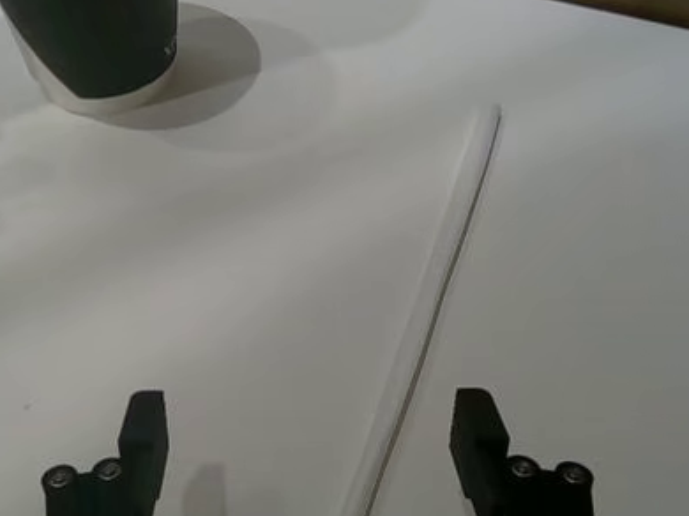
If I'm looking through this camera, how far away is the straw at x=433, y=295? About 25.4 centimetres
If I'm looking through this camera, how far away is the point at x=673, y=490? About 22.0 centimetres
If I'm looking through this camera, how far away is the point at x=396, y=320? About 24.5 centimetres
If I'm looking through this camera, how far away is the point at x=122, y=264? About 24.8 centimetres
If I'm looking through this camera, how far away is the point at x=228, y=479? About 20.4 centimetres
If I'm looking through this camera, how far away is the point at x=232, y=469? About 20.6 centimetres
